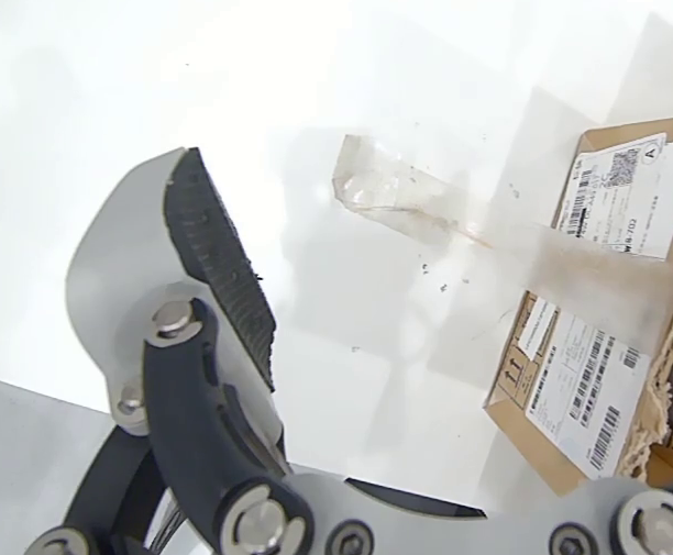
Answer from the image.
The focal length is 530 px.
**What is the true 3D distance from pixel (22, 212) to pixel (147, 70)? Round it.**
5 inches

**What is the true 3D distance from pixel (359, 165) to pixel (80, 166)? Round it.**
7 inches

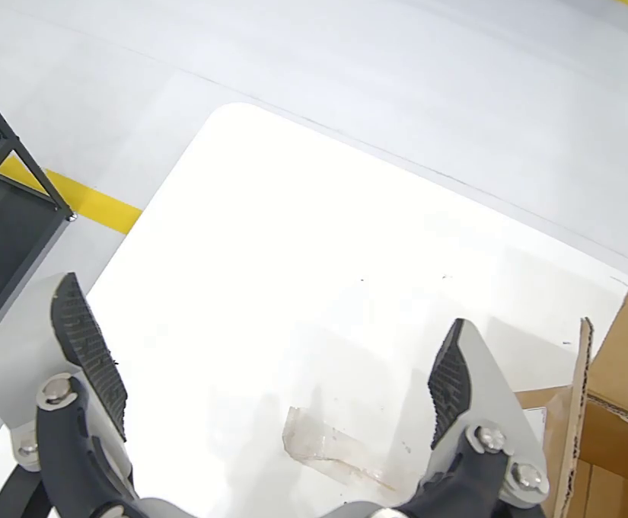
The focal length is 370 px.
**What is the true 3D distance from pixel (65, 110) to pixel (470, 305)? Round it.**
56 inches

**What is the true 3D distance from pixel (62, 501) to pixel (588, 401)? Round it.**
14 inches

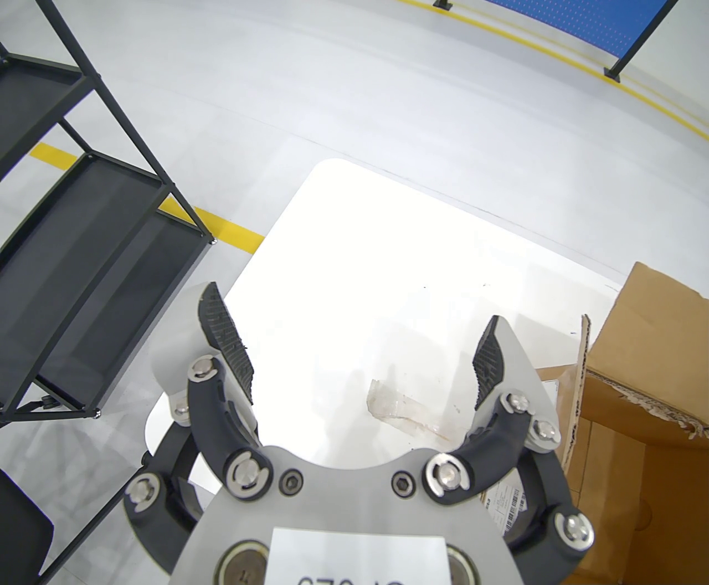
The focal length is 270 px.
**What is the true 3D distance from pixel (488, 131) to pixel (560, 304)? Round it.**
58 inches

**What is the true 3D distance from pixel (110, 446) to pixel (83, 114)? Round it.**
69 inches

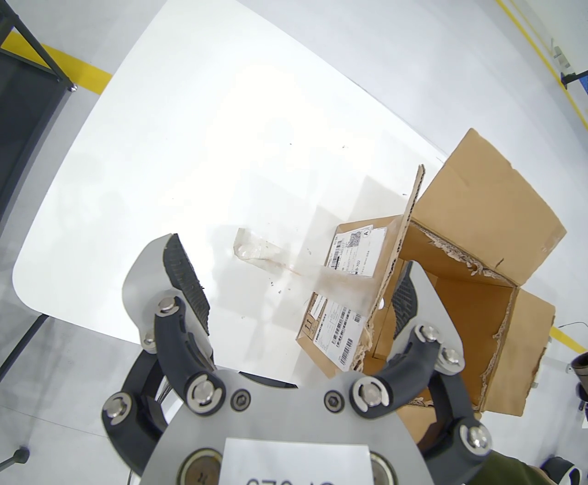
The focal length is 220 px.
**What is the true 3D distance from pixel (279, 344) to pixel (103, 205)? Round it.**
14 inches

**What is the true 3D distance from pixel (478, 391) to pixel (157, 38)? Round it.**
32 inches

